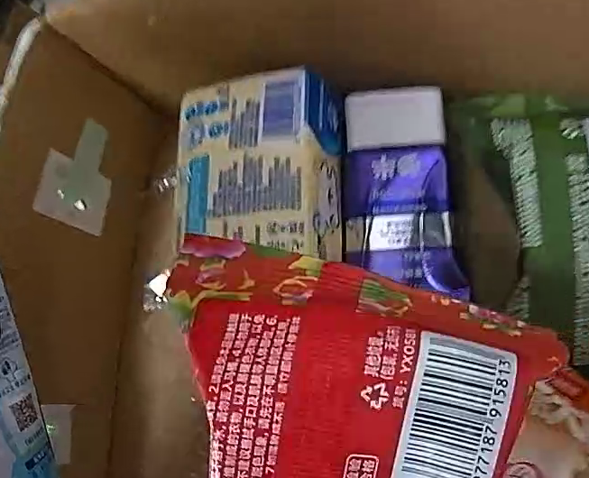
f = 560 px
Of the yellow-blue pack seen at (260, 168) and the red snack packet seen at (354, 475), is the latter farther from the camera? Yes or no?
no

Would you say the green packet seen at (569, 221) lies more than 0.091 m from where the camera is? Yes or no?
yes

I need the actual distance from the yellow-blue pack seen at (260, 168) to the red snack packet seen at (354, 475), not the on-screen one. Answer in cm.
about 14.0 cm

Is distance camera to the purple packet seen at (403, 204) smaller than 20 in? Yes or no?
yes

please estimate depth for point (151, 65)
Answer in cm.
about 24.3 cm

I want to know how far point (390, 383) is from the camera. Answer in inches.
about 3.6 in

